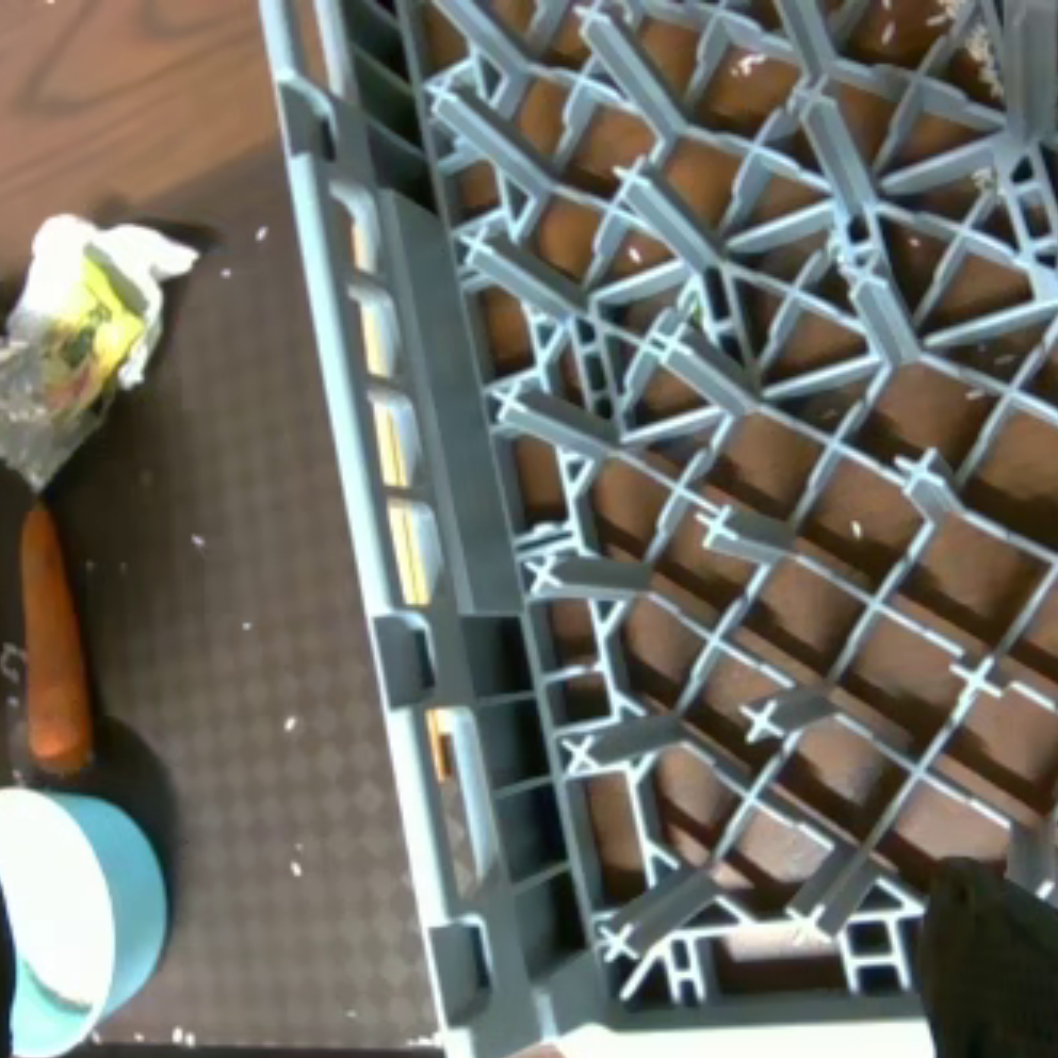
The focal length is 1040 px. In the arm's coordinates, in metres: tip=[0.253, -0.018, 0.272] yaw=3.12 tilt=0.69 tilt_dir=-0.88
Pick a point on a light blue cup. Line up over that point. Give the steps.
Light blue cup: at (65, 851)
Going straight down, the gripper lands at: (880, 735)
Gap right in the picture ≈ -0.361 m
Gap up in the picture ≈ -0.072 m
Picture right, in the arm's axes = (cos(yaw), sin(yaw)) = (cos(3.12), sin(3.12)) = (-1.000, 0.022)
Picture up, in the arm's axes = (-sin(yaw), cos(yaw)) = (-0.022, -1.000)
Move = gap right × picture right + gap up × picture up = -0.361 × (-1.000, 0.022) + (-0.072) × (-0.022, -1.000) = (0.363, 0.064) m
Target = tip + move = (0.253, -0.018) + (0.363, 0.064) = (0.616, 0.046) m
Distance to move = √(0.363² + 0.064²) = 0.369 m
Lined up before the move (within 0.02 m)? 0.369 ≥ 0.02, so no
